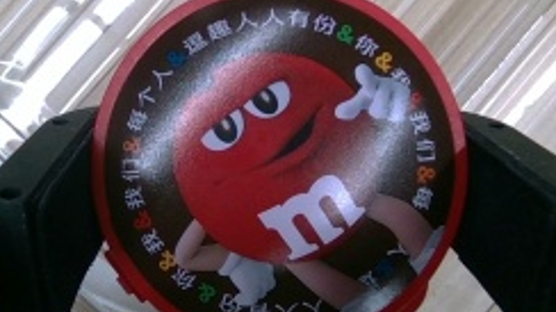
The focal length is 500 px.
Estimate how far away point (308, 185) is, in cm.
7.2
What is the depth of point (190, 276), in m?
0.072
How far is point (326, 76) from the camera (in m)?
0.073
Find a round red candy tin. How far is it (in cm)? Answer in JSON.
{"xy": [279, 142], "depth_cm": 7.2}
